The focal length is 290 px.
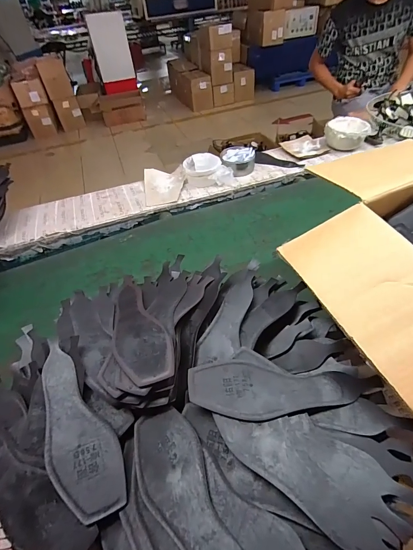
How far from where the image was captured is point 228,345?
430 millimetres

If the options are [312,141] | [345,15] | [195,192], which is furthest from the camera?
[345,15]

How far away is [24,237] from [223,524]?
84.4cm

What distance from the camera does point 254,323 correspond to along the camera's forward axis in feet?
1.473

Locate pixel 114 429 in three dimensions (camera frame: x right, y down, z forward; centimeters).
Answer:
(-12.2, 20.5, 38.5)

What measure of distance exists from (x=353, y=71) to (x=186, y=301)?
66.99 inches

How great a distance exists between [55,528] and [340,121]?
1.299 m

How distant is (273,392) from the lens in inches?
14.26

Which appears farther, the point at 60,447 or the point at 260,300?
the point at 260,300

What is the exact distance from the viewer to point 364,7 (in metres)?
1.311

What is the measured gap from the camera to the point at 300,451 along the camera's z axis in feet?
1.039

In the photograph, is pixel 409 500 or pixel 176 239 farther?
pixel 176 239

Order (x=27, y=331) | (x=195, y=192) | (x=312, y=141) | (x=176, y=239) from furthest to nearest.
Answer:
(x=312, y=141)
(x=195, y=192)
(x=176, y=239)
(x=27, y=331)

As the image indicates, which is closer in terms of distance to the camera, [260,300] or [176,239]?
[260,300]

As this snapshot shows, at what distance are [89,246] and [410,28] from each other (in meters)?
1.733

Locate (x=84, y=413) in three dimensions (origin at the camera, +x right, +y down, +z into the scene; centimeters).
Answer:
(-16.2, 18.5, 38.8)

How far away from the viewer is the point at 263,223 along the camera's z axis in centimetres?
83.6

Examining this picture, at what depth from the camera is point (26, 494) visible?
0.349 m

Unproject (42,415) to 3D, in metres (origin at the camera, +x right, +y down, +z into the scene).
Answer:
(-0.221, 0.190, 0.392)

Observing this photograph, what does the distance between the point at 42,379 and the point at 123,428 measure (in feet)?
0.446

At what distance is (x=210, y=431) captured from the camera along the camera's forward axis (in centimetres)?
35.8

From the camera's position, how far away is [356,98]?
1457 mm

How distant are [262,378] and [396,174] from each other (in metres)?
0.528
